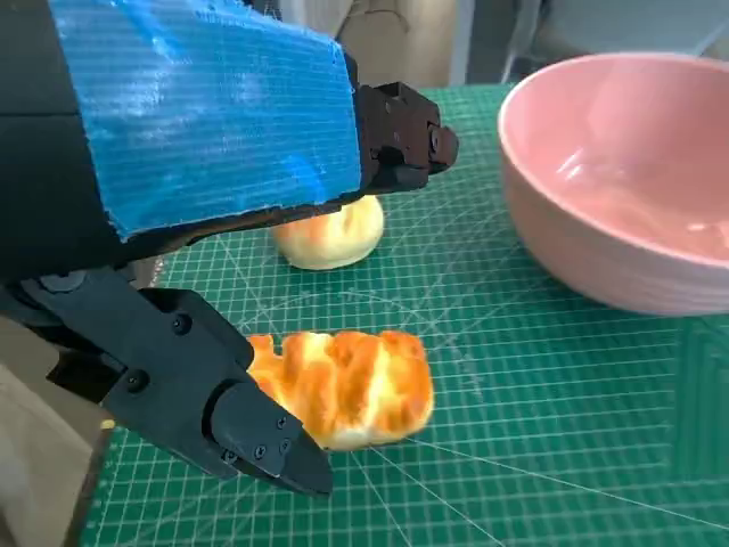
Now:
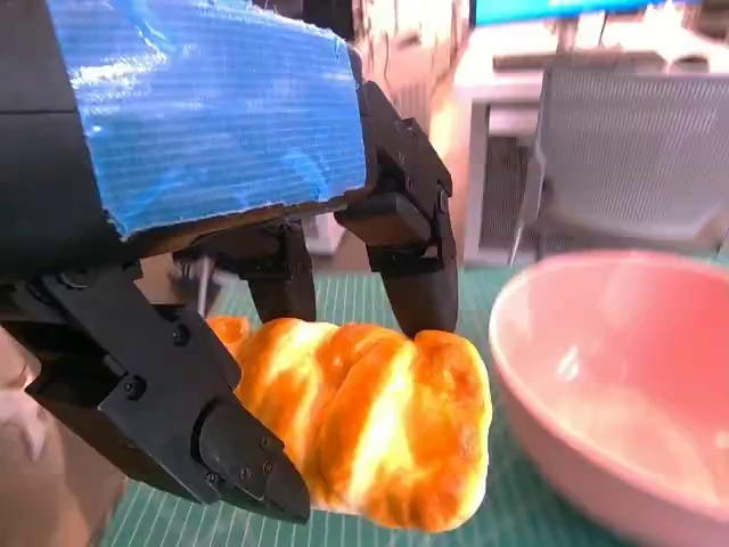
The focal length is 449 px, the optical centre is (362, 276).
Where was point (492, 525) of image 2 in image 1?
[490, 307]
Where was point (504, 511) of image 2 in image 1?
[500, 296]
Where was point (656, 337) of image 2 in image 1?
[652, 142]
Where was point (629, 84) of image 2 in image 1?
out of view
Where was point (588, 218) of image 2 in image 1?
[585, 42]
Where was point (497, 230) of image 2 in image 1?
[485, 63]
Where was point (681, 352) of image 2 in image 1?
[674, 155]
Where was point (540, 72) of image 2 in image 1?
out of view
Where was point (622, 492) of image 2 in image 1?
[615, 257]
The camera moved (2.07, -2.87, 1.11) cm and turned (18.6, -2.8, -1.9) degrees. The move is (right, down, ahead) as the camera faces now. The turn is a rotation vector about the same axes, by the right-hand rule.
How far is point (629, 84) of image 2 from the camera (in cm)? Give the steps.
In image 1: out of view, so can't triangulate
Depth by eye ~ 93.0 cm
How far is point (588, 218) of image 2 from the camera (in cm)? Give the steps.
In image 1: (585, 42)
Lens distortion: small
Corrected for the turn = (585, 42) rotated by (-18.6, 2.8, 1.9) degrees = (593, 209)
Parallax in y = 209 - 218 = -9 px, too small to triangulate
Depth by eye ~ 111.1 cm
